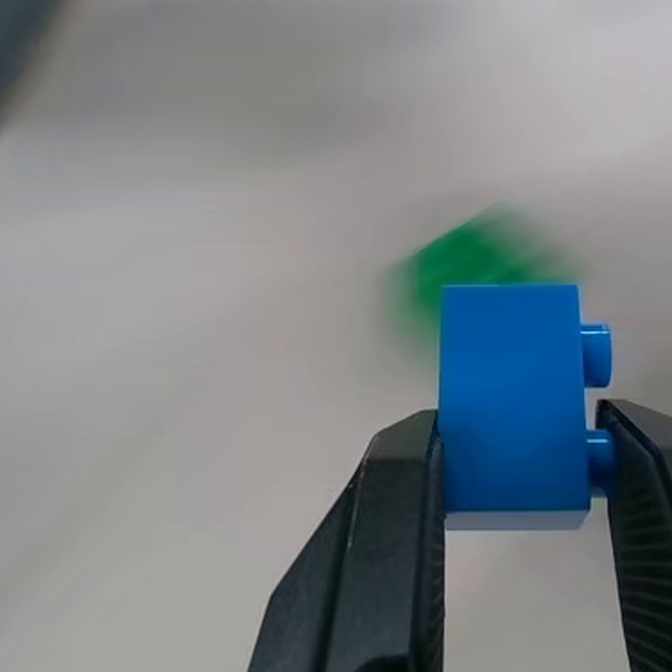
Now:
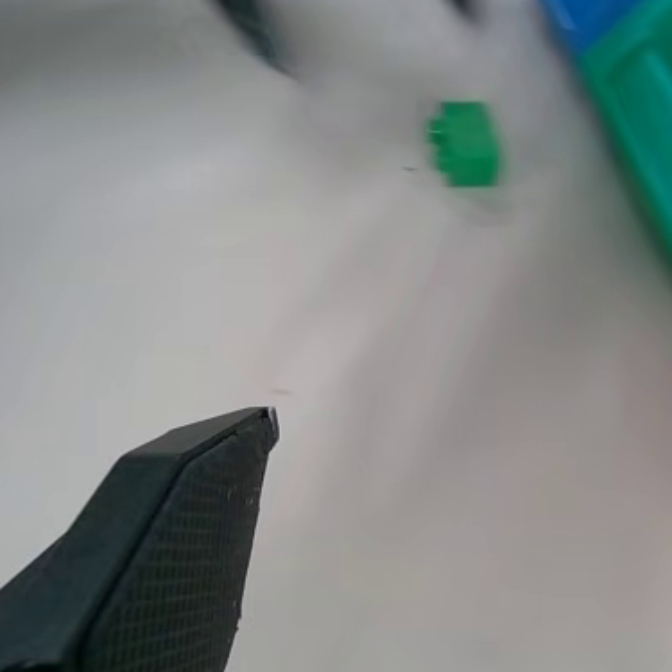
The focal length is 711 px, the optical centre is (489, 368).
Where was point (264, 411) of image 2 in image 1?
on the gripper
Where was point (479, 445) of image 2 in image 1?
out of view
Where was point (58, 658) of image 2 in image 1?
on the gripper
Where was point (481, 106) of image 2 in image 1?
out of view
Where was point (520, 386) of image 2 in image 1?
out of view
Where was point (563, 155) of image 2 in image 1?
out of view
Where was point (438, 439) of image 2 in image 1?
out of view
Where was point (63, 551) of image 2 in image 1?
on the gripper
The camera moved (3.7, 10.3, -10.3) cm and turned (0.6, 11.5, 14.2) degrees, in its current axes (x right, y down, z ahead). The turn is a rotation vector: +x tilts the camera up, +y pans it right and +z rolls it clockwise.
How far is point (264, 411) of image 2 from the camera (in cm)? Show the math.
In image 1: it moves with the camera, so can't triangulate
Estimated depth ~ 10.3 cm
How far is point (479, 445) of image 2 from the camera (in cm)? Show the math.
In image 1: out of view, so can't triangulate
Estimated depth ~ 20.6 cm
